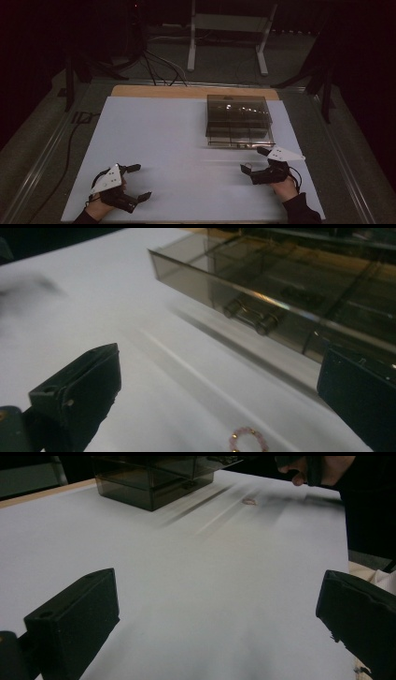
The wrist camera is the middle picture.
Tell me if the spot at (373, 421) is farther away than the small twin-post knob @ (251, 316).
no

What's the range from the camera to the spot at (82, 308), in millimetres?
Around 294 millimetres.

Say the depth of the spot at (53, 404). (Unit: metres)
About 0.054 metres from the camera.

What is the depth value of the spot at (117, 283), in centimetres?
34.4 centimetres.

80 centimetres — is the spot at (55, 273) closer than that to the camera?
yes

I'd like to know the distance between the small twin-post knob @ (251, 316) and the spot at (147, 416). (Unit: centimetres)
It's about 11.8 centimetres.

